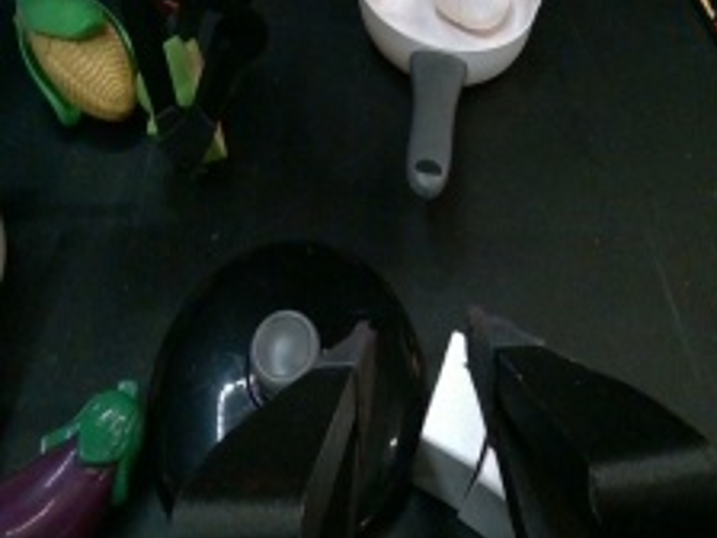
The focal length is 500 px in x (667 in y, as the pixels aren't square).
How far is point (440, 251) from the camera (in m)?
0.252
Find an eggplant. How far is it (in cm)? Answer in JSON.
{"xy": [52, 507], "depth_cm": 16.3}
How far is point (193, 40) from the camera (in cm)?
26.2
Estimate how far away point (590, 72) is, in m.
0.331
